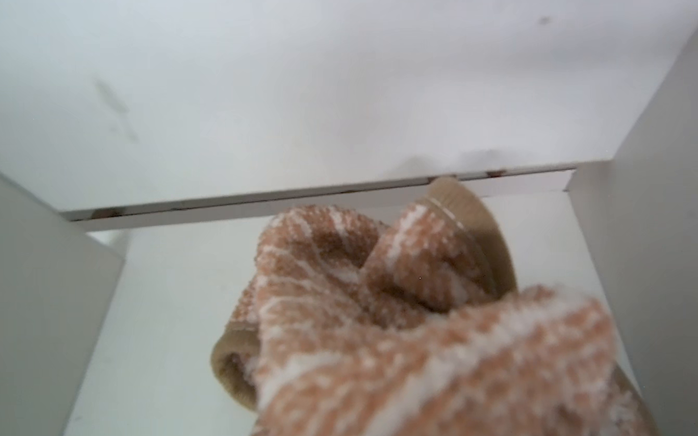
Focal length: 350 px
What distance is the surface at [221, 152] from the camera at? 9.9cm
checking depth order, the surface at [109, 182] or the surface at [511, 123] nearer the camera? the surface at [511, 123]
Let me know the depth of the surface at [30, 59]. 8.4cm
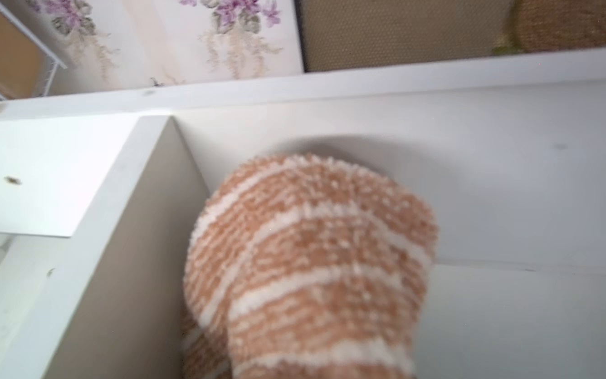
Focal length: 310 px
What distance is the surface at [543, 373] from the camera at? 13.4cm
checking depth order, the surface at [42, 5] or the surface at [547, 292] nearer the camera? the surface at [547, 292]
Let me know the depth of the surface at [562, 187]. 10.9cm
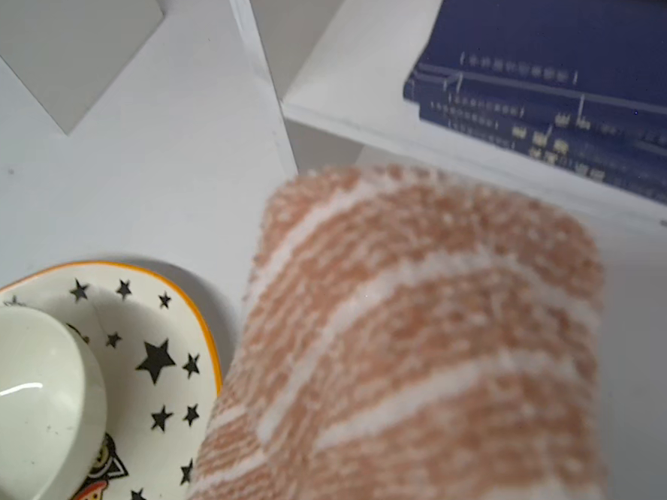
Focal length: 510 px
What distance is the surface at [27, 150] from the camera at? 43.9cm
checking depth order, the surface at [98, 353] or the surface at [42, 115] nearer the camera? the surface at [98, 353]
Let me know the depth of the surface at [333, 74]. 26.4cm
